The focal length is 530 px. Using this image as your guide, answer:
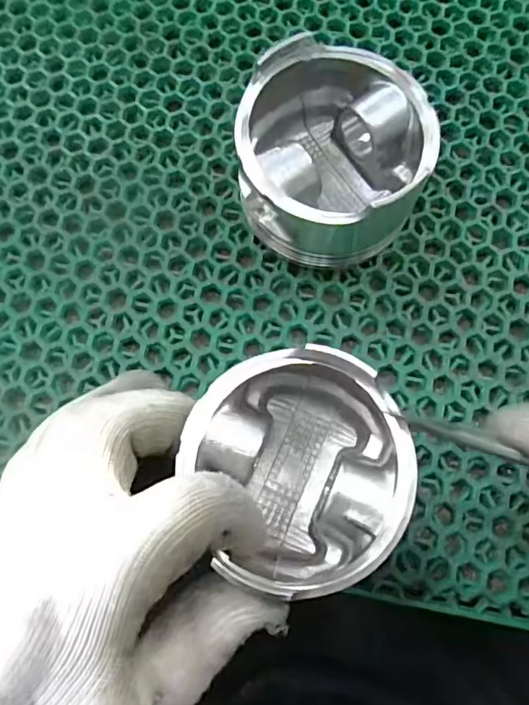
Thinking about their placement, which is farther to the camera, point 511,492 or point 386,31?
point 386,31

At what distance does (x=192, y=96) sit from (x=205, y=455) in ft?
0.605

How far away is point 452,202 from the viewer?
0.812ft

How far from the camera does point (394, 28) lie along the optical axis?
0.274m

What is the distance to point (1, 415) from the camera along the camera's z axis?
0.730ft

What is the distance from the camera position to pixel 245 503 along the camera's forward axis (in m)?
0.165

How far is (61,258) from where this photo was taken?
0.800 ft

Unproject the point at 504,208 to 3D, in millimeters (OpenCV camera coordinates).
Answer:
(112, -67, 247)

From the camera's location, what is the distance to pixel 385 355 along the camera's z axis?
231 mm

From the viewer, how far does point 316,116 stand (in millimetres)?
244

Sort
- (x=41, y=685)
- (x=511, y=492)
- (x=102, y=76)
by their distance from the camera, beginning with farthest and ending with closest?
(x=102, y=76)
(x=511, y=492)
(x=41, y=685)

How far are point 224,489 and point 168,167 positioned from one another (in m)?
0.164

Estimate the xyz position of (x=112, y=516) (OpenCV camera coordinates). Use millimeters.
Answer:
(-45, 48, 155)

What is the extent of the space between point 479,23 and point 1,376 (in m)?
0.293

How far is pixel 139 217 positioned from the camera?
0.810 feet

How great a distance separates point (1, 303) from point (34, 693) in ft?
0.522

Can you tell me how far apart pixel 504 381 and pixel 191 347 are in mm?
135

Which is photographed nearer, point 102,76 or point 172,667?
point 172,667

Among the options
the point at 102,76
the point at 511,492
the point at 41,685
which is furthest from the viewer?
the point at 102,76

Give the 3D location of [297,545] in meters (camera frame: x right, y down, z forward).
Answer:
(0.012, 0.073, 0.201)

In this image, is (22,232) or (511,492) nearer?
(511,492)

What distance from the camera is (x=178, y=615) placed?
16.4cm

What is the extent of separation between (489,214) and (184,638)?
0.711 ft
